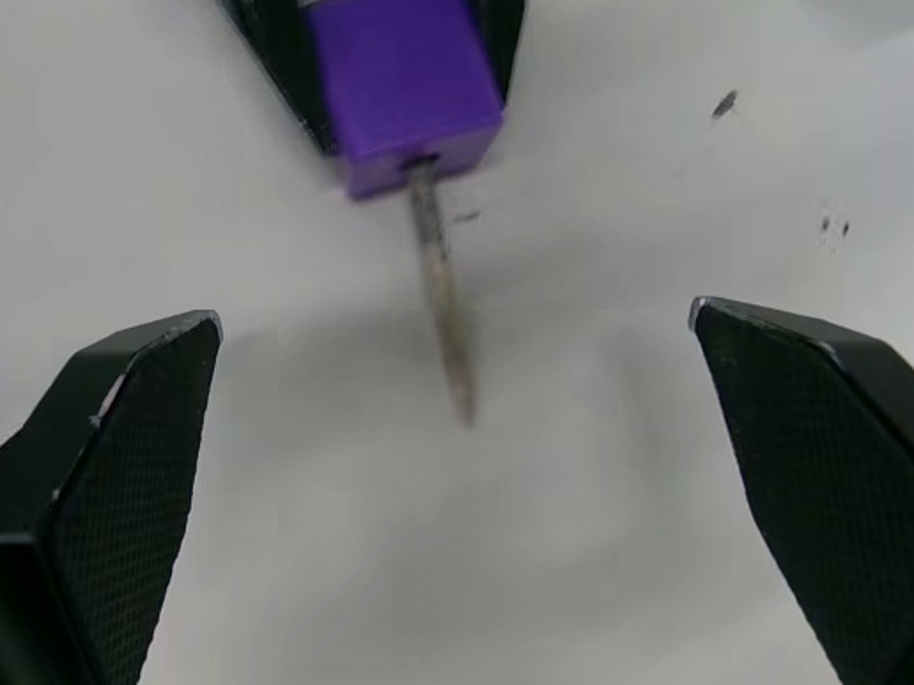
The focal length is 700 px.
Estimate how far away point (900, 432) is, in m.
0.063
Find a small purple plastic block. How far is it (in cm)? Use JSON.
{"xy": [410, 85], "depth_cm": 11.4}
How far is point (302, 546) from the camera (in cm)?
11.9
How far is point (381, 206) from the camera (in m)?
0.137
